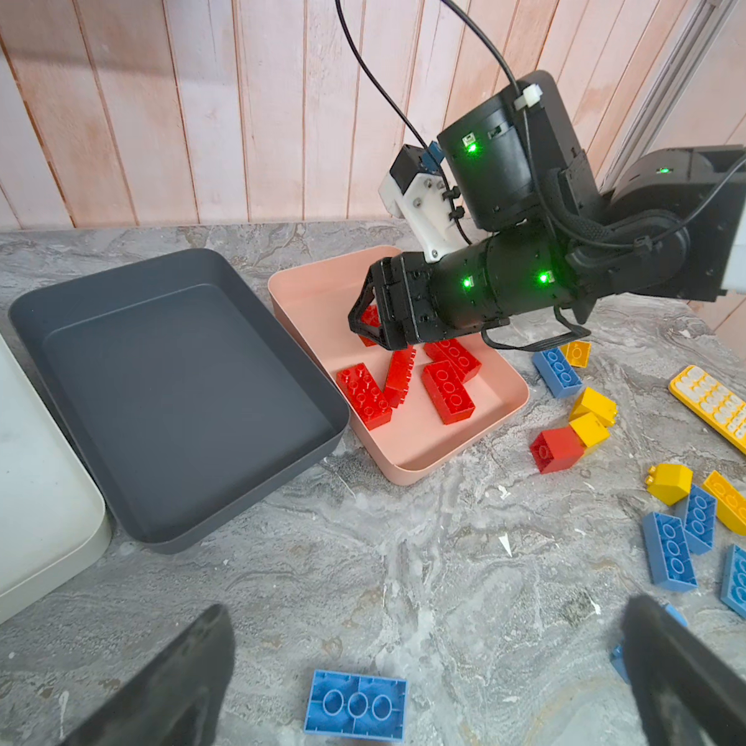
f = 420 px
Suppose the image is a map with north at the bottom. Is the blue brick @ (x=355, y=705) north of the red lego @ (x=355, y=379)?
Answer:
Yes.
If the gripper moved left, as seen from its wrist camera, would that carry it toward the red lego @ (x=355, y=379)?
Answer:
Yes.
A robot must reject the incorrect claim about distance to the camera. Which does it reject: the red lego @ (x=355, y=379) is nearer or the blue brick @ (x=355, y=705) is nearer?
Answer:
The red lego is nearer.
